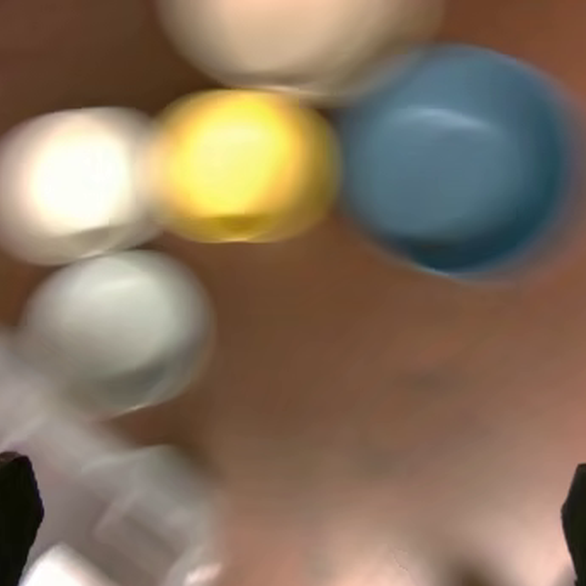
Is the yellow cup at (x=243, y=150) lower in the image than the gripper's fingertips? No
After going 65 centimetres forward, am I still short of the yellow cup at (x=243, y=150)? No
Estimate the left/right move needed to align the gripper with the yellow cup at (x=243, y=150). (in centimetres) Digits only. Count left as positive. 4.4
